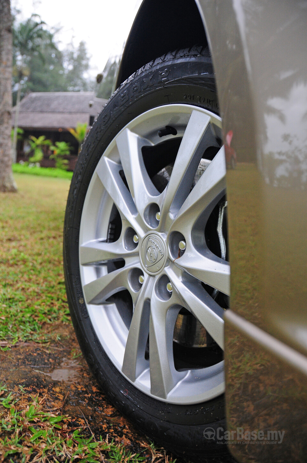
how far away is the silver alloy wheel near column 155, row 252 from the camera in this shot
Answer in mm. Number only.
719
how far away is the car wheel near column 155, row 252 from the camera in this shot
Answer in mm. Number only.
719
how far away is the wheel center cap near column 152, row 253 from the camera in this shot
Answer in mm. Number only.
725
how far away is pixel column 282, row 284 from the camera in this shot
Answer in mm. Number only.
492
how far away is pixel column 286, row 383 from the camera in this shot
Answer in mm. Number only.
484
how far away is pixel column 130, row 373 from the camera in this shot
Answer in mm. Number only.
746
